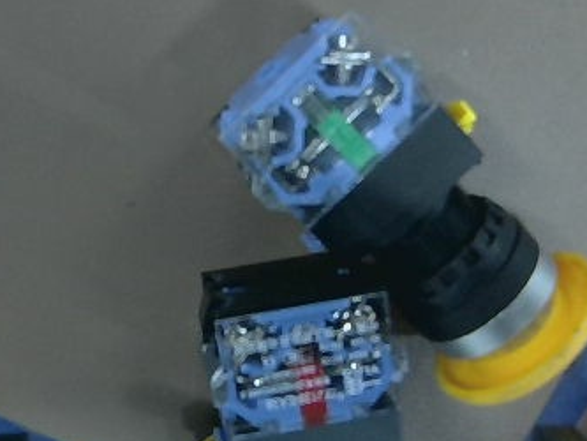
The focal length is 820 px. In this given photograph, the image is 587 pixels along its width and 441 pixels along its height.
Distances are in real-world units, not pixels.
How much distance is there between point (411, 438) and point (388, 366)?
0.145 ft

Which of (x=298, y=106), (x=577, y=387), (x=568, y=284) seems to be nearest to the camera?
(x=298, y=106)

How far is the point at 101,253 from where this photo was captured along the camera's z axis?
6.70 inches

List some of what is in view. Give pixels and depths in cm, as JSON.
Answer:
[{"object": "loose green button", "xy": [348, 140], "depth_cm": 14.7}, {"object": "loose yellow button", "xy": [399, 196], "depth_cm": 15.0}]

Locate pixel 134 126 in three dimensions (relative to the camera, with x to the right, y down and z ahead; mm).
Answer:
(-33, -19, 165)

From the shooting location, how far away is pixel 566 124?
0.19 meters

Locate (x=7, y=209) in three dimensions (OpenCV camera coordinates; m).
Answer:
(-0.058, -0.002, 0.163)

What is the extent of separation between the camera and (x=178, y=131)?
0.550 feet

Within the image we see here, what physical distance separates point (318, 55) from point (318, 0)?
0.03m

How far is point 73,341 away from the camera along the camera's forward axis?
0.568 feet

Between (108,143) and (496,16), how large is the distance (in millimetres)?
86

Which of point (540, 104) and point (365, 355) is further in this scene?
point (540, 104)

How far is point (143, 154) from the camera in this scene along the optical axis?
0.548 ft

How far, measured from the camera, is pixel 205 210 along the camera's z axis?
6.82 inches

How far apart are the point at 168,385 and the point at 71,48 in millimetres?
76

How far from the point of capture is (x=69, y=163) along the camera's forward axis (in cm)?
16.4

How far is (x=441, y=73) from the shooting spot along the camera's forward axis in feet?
0.58

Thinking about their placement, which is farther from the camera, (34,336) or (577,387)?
(577,387)
